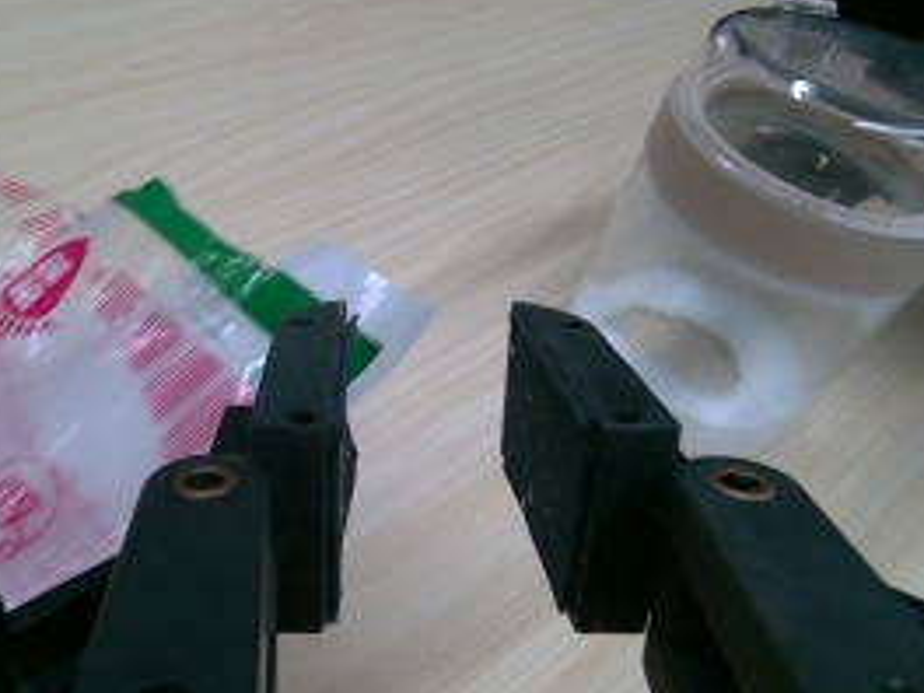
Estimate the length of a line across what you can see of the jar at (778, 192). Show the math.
Real size: about 7.7 cm
Opposite edges: (669, 91), (900, 305)
Apparent size = sqrt((900 - 669)^2 + (305 - 91)^2) = 315 px
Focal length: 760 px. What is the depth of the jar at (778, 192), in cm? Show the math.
Distance from the camera = focal length * real size / apparent size = 760 * 7.7 / 315 = 18.6 cm
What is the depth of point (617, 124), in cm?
36.1
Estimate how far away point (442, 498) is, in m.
0.215
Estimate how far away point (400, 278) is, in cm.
27.0
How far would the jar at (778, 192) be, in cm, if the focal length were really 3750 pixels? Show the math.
Distance from the camera = focal length * real size / apparent size = 3750 * 7.7 / 315 = 91.7 cm
